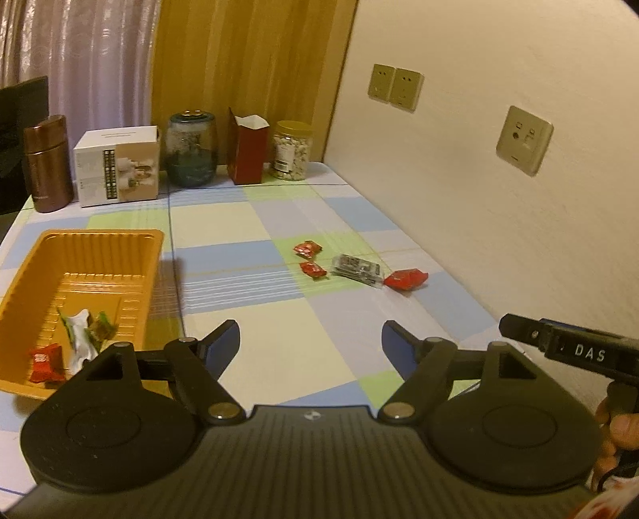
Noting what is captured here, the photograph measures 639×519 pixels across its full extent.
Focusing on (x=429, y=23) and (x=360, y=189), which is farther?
(x=360, y=189)

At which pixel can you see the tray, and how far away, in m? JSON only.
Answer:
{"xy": [86, 256], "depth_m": 0.354}

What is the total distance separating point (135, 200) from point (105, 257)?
22.9 centimetres

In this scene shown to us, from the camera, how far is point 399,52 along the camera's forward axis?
1.782 ft

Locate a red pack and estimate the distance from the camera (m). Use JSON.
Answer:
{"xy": [405, 278], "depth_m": 0.449}

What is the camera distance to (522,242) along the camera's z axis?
0.391 m

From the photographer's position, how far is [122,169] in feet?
1.637

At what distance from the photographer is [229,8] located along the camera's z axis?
1.662 ft

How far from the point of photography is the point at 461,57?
41.2cm

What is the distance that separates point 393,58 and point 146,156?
58.3cm

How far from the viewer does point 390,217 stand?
2.224 feet

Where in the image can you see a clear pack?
(356, 270)

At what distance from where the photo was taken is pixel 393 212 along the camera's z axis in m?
0.666

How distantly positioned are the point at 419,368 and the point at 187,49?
753mm

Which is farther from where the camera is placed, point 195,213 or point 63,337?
point 195,213

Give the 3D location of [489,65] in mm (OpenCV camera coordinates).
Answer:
(307, -323, 369)

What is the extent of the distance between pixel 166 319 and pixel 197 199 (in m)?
0.329

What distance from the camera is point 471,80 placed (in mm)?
413

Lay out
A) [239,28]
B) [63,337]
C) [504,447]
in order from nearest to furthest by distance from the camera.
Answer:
[504,447] < [63,337] < [239,28]

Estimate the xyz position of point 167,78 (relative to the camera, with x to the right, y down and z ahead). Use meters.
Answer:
(-0.336, -0.411, 0.556)
